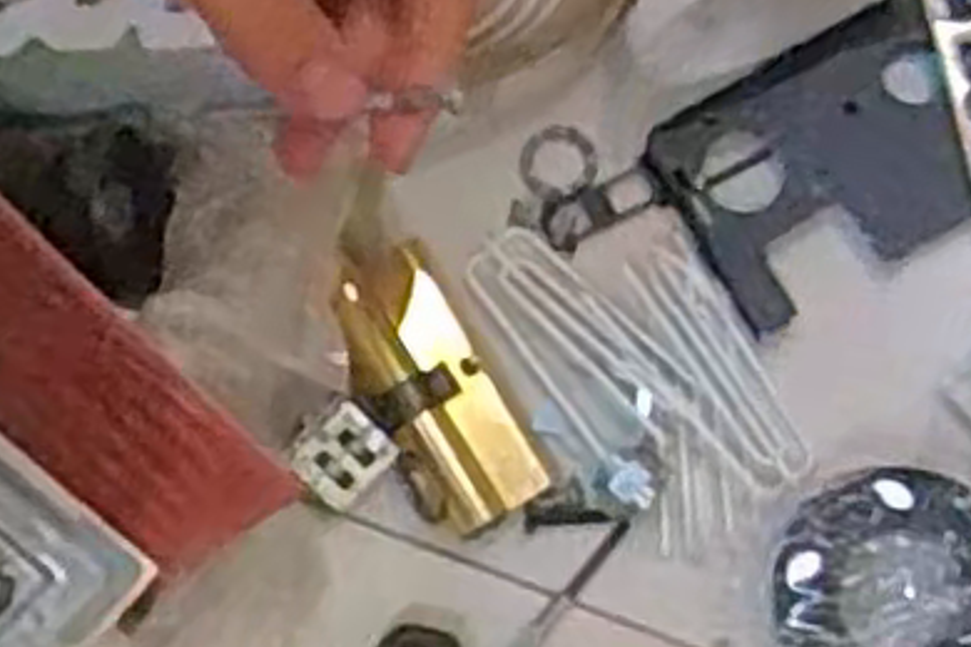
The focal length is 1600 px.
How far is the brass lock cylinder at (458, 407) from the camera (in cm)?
38.3
